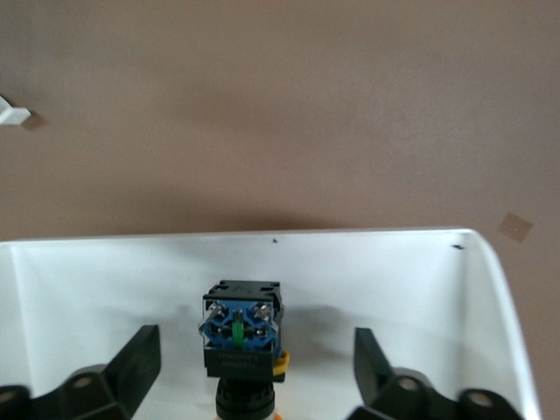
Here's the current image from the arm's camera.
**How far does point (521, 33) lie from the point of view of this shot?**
33 centimetres

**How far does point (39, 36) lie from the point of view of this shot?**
39 centimetres

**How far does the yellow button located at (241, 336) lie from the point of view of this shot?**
15 centimetres

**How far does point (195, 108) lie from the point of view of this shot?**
38 centimetres

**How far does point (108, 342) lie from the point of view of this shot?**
21 centimetres

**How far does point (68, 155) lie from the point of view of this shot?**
41 centimetres

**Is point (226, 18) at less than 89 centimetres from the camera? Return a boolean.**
True

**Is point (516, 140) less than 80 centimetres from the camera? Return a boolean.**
True

